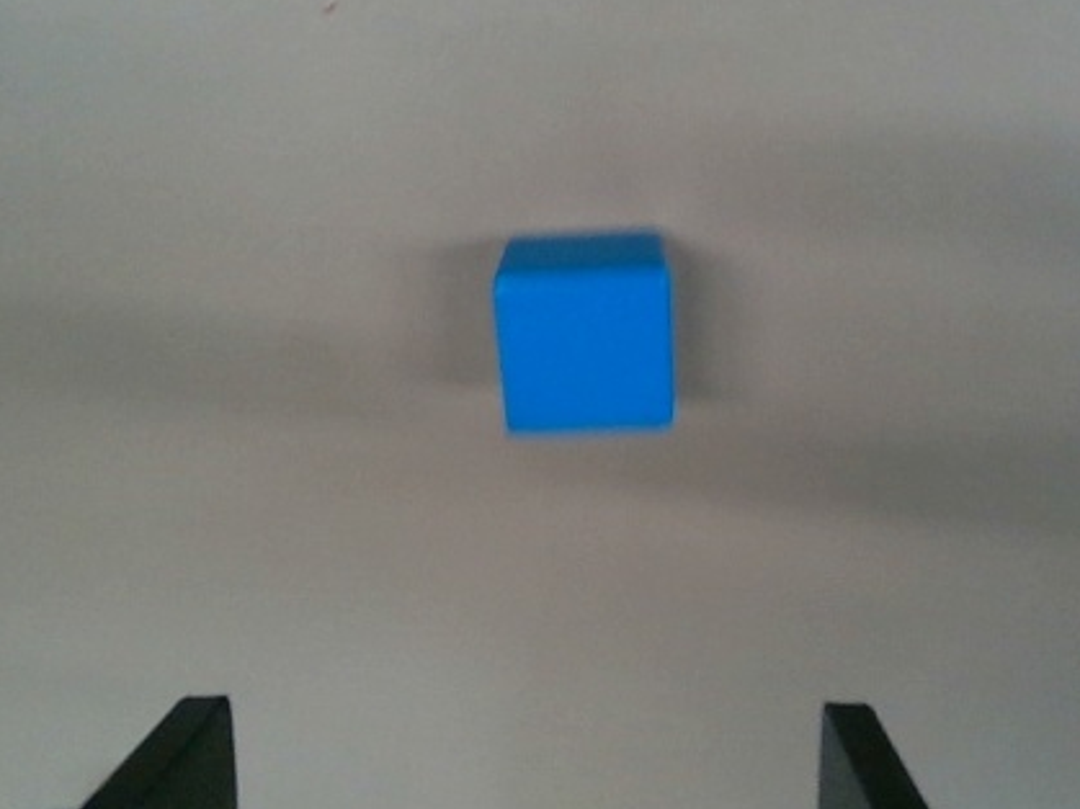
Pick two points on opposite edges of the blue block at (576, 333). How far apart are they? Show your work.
Physical size ≈ 5.1 cm
Edge pixels: (496, 337), (674, 330)
Apparent size = √((674 − 496)² + (337 − 330)²) = 178 px
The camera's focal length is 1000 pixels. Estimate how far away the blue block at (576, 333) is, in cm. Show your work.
Depth = focal length × physical size / apparent size = 1000 × 5.1 / 178 = 28.7 cm
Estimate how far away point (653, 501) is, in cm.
36.2
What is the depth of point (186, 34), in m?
0.308
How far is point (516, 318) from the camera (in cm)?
28.4
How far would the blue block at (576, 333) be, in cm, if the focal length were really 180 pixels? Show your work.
Depth = focal length × physical size / apparent size = 180 × 5.1 / 178 = 5.2 cm
